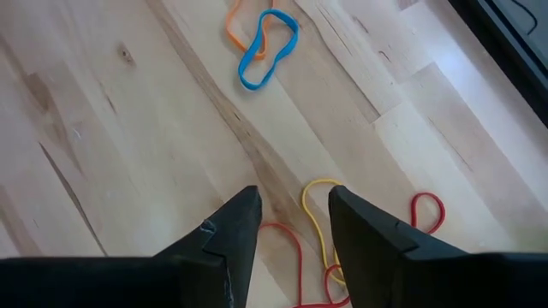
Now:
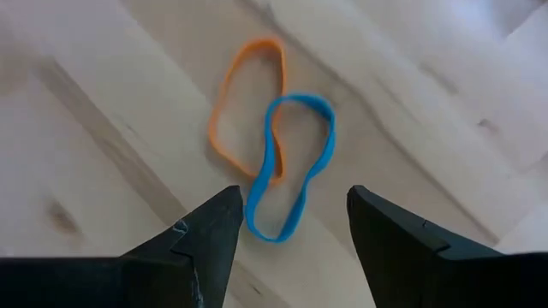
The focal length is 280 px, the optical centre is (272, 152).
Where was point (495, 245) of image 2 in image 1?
[378, 117]
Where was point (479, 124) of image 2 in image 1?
[379, 52]
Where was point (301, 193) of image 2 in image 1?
[273, 67]
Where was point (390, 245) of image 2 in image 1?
on the gripper
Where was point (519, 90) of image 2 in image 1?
[403, 39]
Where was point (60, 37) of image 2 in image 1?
out of view
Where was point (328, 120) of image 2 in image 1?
[294, 32]
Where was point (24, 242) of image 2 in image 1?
[98, 64]
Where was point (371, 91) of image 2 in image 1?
[321, 22]
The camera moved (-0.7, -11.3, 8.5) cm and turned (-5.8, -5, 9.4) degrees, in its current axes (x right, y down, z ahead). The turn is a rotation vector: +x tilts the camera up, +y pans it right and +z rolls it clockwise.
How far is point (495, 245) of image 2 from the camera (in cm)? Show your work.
Match in image 1: (378, 117)
Lens distortion: small
Without the rotation = (378, 117) rotated by (5.8, 5, -9.4) degrees = (399, 66)
Parallax in y = 66 - 245 = -179 px
Pixels from centre = 66 - 152 = -86 px
Depth = (focal length * move down - pixels from centre * move ahead) / parallax = (280 * (-11.3) - (-86) * 8.5) / (-179) = (-3164 - (-731)) / (-179) = -2433 / (-179) = 13.6 cm
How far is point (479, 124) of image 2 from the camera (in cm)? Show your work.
Match in image 1: (379, 52)
Lens distortion: small
Without the rotation = (379, 52) rotated by (5.8, 5, -9.4) degrees = (392, -6)
Parallax in y = -6 - 124 = -130 px
Pixels from centre = -6 - 152 = -158 px
Depth = (focal length * move down - pixels from centre * move ahead) / parallax = (280 * (-11.3) - (-158) * 8.5) / (-130) = (-3164 - (-1343)) / (-130) = -1821 / (-130) = 14.0 cm
